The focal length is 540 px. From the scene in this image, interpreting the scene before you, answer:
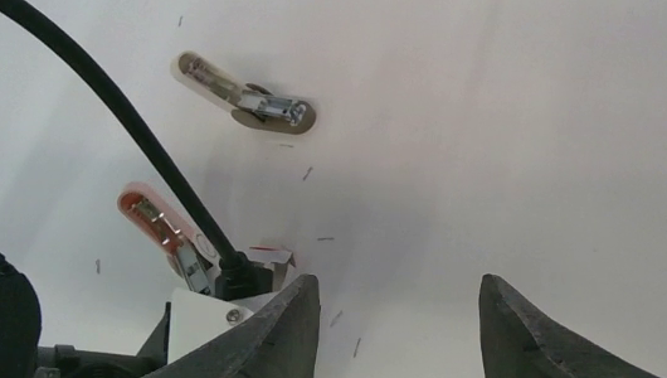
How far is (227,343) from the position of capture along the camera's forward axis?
9.8 cm

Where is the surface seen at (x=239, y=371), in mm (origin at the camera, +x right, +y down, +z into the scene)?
(-14, 28, 83)

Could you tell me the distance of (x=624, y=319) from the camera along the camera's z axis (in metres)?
0.28

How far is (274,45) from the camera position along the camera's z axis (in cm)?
49.0

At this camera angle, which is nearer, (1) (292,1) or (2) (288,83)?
(2) (288,83)

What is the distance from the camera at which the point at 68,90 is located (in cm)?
58.9

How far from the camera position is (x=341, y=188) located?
395 mm

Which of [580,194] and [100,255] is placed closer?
[580,194]

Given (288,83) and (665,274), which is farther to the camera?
(288,83)

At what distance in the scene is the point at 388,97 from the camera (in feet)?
1.35

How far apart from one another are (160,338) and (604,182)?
0.856 ft

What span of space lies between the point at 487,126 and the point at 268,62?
20.9 centimetres

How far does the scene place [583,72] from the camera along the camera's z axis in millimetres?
351

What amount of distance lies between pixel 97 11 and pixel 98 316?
35.3 cm

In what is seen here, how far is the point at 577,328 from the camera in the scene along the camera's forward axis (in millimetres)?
285

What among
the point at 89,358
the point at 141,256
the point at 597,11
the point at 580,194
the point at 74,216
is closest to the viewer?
the point at 89,358

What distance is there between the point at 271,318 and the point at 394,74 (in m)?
0.34

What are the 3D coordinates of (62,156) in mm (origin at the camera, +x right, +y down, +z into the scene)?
(-252, -29, 547)

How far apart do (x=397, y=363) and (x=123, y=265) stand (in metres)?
0.25

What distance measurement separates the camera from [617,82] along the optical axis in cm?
33.7

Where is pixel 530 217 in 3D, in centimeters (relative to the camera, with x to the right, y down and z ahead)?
(12.3, 1.7, 32.4)

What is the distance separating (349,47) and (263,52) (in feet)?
0.28

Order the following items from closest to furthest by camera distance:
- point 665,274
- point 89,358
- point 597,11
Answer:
point 89,358
point 665,274
point 597,11
